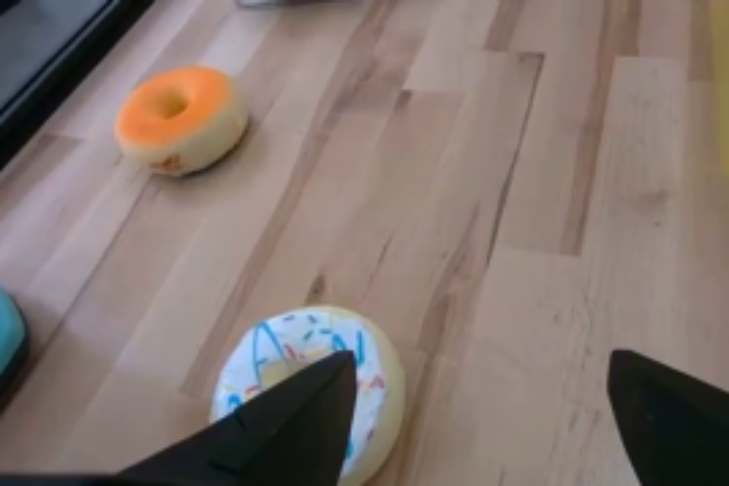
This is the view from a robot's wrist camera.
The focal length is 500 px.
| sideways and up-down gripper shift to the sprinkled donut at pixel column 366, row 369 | 3.9 centimeters left and 4.6 centimeters down |
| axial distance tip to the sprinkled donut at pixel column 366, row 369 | 7.9 centimeters |
